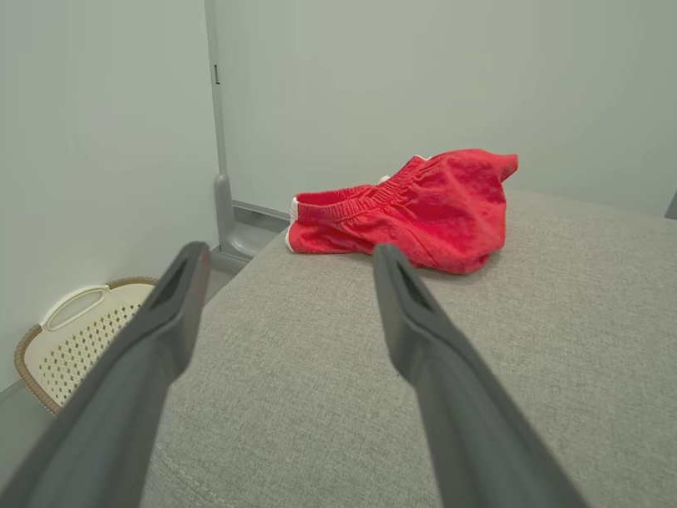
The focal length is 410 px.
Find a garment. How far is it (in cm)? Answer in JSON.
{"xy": [432, 210], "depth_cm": 35.0}
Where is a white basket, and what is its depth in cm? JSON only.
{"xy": [62, 346], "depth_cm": 60.0}
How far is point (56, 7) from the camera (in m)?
0.480
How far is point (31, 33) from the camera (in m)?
0.464
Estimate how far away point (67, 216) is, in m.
0.571
